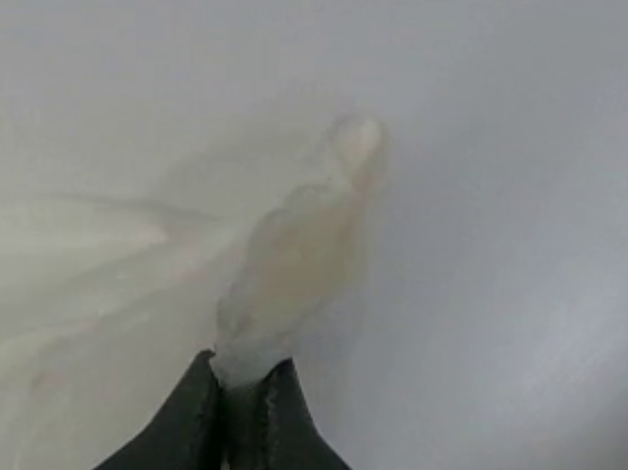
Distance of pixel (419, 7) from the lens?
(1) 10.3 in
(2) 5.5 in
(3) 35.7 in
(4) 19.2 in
4
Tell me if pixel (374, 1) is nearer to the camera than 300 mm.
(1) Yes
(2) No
2
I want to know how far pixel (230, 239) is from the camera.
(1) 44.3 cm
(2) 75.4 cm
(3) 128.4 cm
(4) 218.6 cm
1
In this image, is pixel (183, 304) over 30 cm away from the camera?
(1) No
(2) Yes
2
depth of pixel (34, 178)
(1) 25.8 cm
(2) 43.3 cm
2
